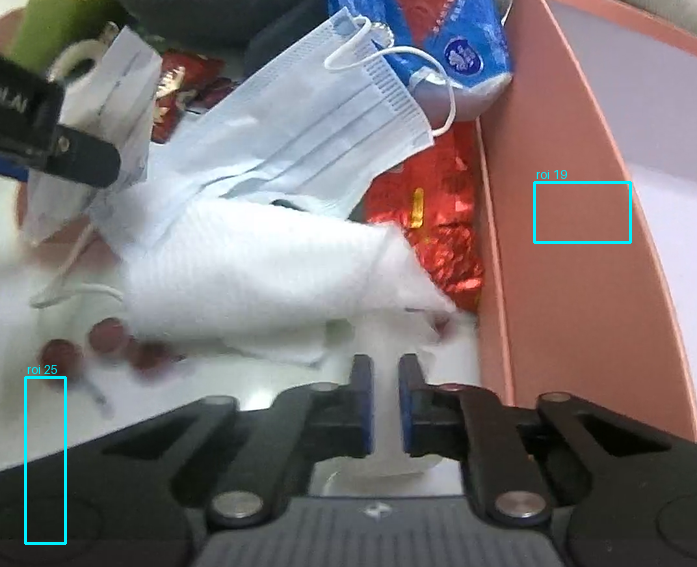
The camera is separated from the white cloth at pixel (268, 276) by 192 millimetres.
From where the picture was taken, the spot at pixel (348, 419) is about 95 millimetres away.
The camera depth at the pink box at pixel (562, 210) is 161 millimetres.
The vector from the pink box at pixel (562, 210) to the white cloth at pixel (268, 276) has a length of 115 millimetres.
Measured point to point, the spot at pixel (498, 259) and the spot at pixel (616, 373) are 104 millimetres apart.
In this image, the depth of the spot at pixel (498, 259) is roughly 214 millimetres.
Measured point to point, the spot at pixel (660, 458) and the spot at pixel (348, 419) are 59 millimetres apart.
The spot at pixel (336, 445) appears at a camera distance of 94 millimetres.
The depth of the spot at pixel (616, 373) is 117 millimetres.
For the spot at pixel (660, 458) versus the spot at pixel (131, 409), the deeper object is the spot at pixel (131, 409).
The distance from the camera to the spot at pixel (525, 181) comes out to 194 millimetres.
